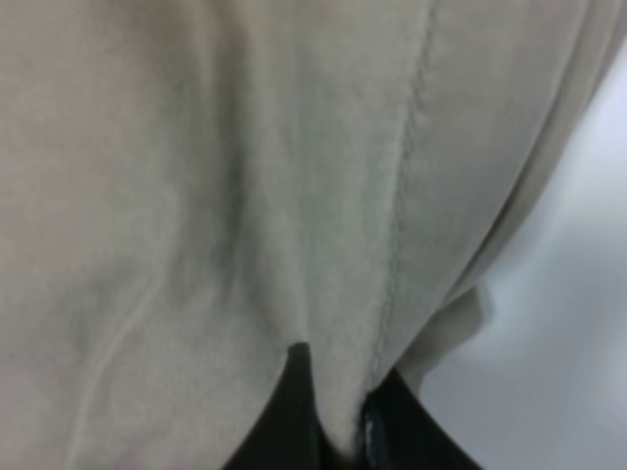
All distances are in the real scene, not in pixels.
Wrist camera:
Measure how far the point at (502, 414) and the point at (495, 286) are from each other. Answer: Close to 40 mm.
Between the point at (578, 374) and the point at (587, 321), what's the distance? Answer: About 17 mm, straight-line.
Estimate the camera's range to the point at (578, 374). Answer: Maybe 169 mm.
